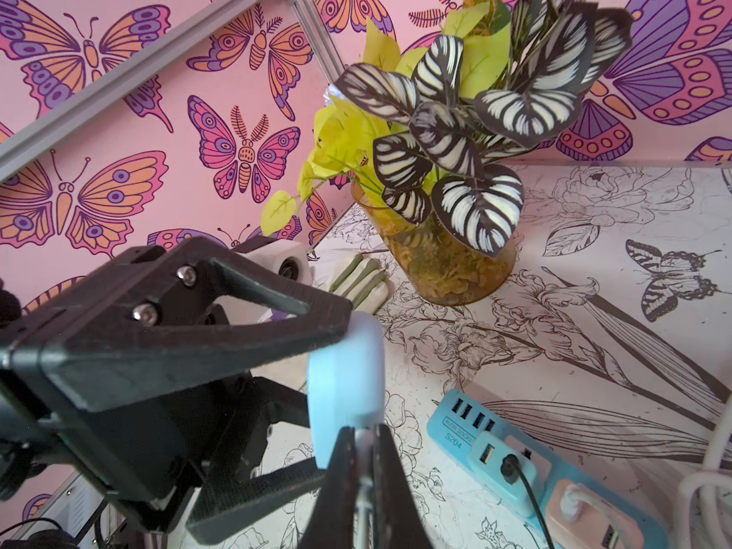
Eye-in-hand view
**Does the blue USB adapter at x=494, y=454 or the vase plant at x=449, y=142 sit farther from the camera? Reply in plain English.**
The blue USB adapter sits farther back.

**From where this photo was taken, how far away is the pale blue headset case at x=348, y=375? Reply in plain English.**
I'd estimate 10.1 cm.

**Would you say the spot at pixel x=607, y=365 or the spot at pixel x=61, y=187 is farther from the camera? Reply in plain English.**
The spot at pixel x=61, y=187, it's more distant.

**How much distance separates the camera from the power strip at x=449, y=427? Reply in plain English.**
I'd estimate 27.8 cm.

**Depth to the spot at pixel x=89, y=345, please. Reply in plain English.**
8.1 cm from the camera.

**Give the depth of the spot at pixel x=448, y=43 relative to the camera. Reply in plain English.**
Its depth is about 22.5 cm.

